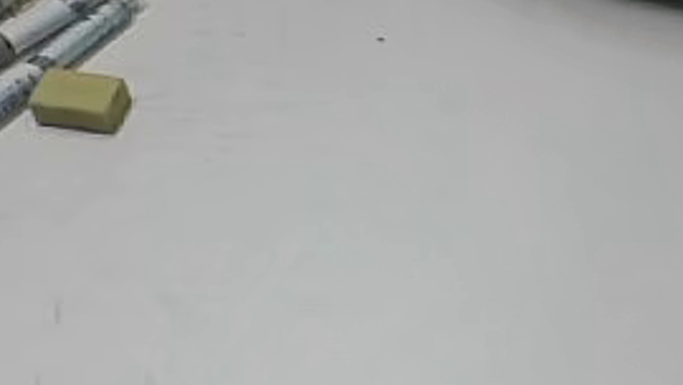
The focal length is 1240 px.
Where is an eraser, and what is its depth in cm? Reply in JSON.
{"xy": [72, 100], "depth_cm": 48.4}
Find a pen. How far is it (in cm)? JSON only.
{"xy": [3, 100], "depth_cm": 49.4}
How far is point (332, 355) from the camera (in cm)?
42.0
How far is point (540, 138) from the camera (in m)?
0.478
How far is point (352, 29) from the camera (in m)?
0.520
